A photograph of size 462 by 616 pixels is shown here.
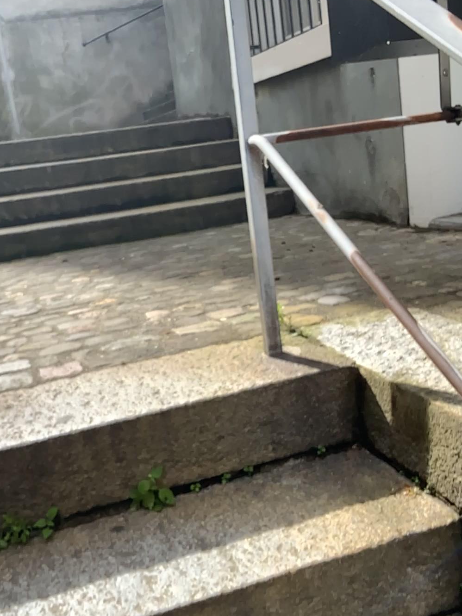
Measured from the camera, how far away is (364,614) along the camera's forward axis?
3.93ft

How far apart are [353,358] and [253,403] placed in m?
0.23

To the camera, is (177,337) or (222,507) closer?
(222,507)

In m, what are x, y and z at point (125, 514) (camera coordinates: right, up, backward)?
(-0.19, -0.37, -1.34)

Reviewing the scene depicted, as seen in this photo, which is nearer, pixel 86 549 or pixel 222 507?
pixel 86 549

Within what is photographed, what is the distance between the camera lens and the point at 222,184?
14.6 feet

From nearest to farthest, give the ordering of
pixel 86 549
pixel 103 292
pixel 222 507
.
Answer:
1. pixel 86 549
2. pixel 222 507
3. pixel 103 292

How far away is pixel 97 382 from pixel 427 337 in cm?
67

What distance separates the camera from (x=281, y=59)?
4050 millimetres

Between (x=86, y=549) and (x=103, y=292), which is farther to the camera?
(x=103, y=292)

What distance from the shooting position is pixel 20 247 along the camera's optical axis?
3844mm

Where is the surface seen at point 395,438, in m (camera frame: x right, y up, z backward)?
(0.30, -0.24, -1.38)

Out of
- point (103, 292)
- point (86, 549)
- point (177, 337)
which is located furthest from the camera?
point (103, 292)

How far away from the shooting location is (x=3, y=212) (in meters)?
4.13

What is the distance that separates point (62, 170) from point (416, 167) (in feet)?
7.60

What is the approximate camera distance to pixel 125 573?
1161mm

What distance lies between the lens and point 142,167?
4.63 meters

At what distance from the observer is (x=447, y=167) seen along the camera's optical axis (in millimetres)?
3065

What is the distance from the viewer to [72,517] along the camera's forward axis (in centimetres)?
134

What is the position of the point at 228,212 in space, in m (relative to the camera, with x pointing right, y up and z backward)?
(-0.01, 0.53, -4.17)

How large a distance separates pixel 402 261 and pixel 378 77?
1434mm

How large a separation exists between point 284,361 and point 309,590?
481 mm

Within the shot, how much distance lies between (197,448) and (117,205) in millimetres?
3007
